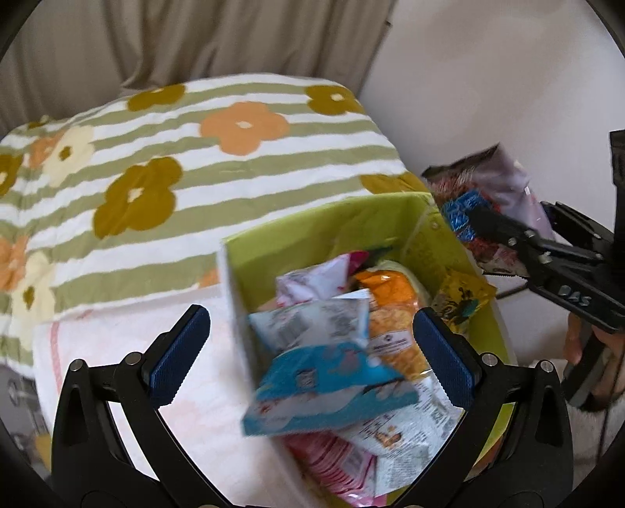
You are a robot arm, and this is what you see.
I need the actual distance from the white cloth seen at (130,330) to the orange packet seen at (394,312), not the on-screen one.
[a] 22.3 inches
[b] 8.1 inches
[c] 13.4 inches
c
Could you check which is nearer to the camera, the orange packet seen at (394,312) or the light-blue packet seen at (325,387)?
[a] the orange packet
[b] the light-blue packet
b
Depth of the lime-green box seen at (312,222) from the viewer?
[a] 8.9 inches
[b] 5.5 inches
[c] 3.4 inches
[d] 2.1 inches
a
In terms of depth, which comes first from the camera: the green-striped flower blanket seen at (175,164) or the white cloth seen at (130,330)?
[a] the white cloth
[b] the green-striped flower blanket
a
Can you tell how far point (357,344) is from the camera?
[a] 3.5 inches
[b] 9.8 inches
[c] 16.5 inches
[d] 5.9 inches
d
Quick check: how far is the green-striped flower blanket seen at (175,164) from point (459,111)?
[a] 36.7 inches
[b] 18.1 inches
a
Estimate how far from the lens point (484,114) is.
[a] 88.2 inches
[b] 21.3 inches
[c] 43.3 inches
b
